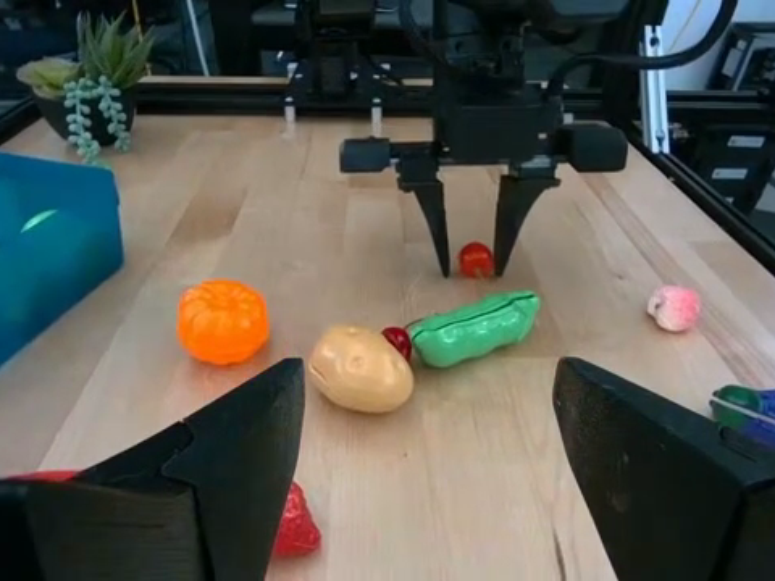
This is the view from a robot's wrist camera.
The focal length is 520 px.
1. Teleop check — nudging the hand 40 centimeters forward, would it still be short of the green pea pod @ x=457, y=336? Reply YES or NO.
NO
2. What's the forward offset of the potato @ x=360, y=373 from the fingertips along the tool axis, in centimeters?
13.6 centimeters
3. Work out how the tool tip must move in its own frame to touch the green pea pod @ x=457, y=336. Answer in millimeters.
right: 35 millimeters, then down: 65 millimeters, then forward: 169 millimeters
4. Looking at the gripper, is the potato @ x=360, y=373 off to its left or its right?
left
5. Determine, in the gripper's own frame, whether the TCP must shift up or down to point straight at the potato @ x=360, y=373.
down
